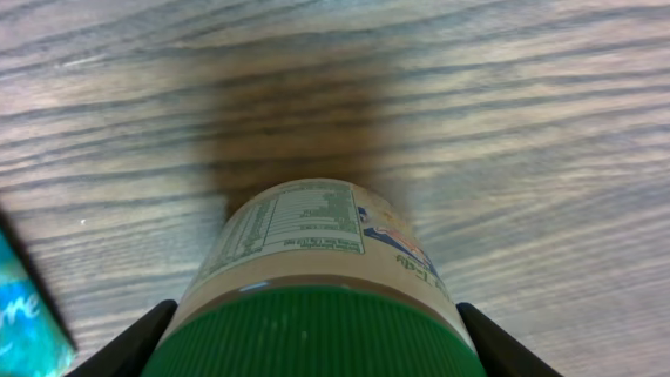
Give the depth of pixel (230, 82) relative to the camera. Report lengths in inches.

Maybe 4.4 inches.

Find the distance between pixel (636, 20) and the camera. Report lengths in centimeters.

The depth is 11.5 centimeters.

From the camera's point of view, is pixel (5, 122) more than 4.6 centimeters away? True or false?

True

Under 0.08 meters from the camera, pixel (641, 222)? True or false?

False

